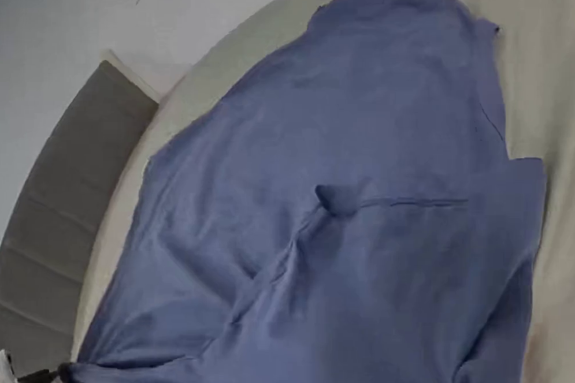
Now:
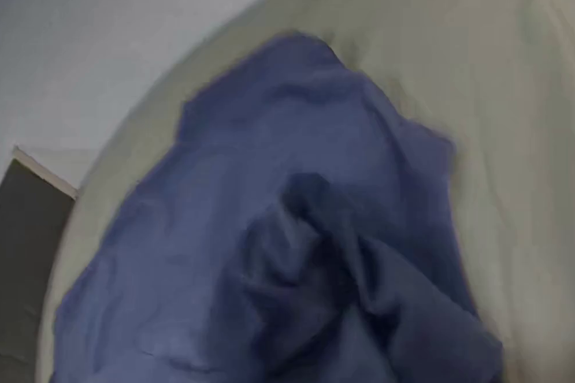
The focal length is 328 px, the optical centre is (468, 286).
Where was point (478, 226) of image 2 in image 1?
[507, 53]
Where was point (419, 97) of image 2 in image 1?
[488, 13]
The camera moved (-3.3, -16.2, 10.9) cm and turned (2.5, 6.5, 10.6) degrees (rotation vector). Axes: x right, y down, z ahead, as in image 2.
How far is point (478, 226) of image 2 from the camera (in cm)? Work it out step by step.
In image 1: (507, 53)
Lens distortion: too large to triangulate
Depth by eye ≈ 13.0 cm
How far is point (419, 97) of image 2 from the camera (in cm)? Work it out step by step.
In image 1: (488, 13)
Lens distortion: too large to triangulate
Depth by eye ≈ 16.6 cm
